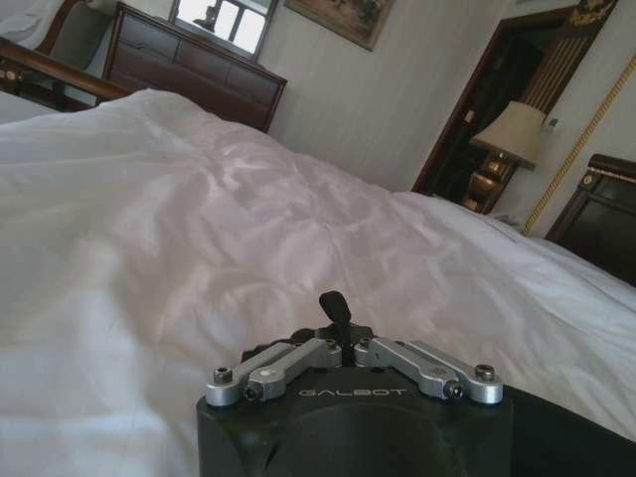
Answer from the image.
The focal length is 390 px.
Checking: how far is the point at <66, 173> from my camera right now?
(a) 0.27 meters
(b) 0.43 meters
(c) 0.18 meters
(d) 0.11 meters
=> b
How far away from the viewer does the point at <90, 91> sit?
(a) 1.34 meters
(b) 2.14 meters
=> a
How far would I have to move to get from the point at <66, 173> to the point at <365, 54> in a straight line?
(a) 3.29 meters
(b) 5.38 meters
=> a
How far from the camera would you say the point at <555, 120> is?
(a) 2.48 meters
(b) 4.78 meters
=> a
How far are the point at <90, 91> and the point at <555, 120> from each other?
(a) 5.41 meters
(b) 1.22 meters
(c) 11.41 meters
(d) 2.57 meters
=> d
the point at <365, 54> further than 1.9 meters from cam
(a) No
(b) Yes
=> b
